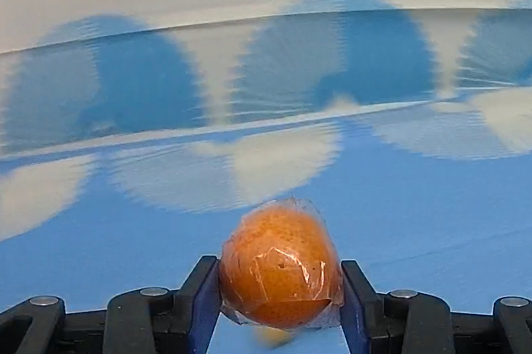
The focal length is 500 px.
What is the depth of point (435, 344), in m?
0.076
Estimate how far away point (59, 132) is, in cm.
58.5
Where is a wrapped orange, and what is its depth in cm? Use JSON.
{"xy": [280, 271], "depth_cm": 12.4}
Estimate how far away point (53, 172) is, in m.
0.572
